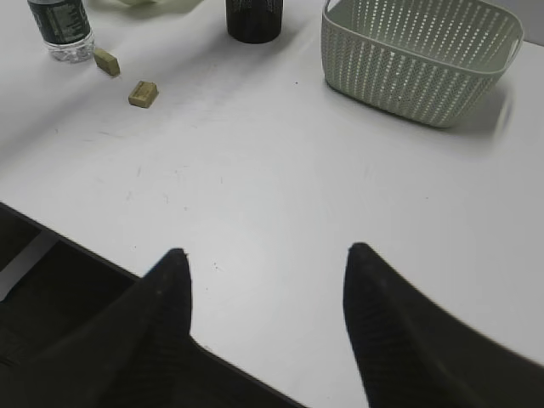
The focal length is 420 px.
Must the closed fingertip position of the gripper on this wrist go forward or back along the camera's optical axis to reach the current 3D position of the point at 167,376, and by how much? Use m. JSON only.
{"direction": "back", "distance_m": 0.025}

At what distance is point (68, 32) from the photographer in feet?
1.641

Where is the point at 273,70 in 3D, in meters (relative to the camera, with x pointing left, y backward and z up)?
(0.001, -0.539, 0.152)

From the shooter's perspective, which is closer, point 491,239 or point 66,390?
point 66,390

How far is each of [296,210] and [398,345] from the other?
1.070 feet

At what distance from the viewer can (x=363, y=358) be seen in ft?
0.344

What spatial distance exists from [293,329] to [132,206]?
0.191 metres

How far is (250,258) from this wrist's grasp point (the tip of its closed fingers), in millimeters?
255

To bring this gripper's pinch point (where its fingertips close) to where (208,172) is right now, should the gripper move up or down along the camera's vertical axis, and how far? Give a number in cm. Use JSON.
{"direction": "up", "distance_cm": 4.2}

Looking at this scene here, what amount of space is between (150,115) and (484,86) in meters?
0.356

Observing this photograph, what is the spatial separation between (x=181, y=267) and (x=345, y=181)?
342 millimetres

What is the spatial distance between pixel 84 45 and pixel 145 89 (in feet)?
0.371

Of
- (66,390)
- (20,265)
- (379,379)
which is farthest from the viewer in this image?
(20,265)

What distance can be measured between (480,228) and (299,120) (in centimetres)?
22.1

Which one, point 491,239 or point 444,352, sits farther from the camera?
point 491,239

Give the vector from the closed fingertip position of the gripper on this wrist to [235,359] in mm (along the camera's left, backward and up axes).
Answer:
(28, -199, -106)

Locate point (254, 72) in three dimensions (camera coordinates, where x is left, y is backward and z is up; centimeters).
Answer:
(2.5, -53.5, 14.8)

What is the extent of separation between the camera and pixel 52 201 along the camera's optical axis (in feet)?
1.318

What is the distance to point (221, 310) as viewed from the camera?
0.343m

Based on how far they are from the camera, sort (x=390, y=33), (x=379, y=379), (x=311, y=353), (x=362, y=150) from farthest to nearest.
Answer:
(x=390, y=33) → (x=362, y=150) → (x=311, y=353) → (x=379, y=379)

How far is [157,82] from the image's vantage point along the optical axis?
514mm

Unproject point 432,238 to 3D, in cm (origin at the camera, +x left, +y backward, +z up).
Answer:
(-14.8, -39.3, -4.7)

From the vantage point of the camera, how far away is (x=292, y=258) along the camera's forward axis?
0.374 m

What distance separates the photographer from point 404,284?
9.5 cm

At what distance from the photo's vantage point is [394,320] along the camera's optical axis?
8.2 cm

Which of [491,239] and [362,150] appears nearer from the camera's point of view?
[491,239]

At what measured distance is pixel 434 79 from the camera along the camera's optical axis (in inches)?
16.84
